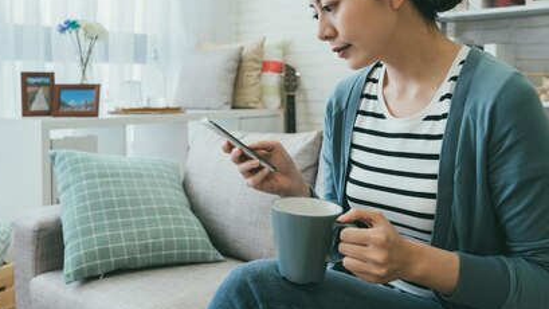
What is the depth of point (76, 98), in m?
2.531
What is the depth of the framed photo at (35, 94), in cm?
248.6
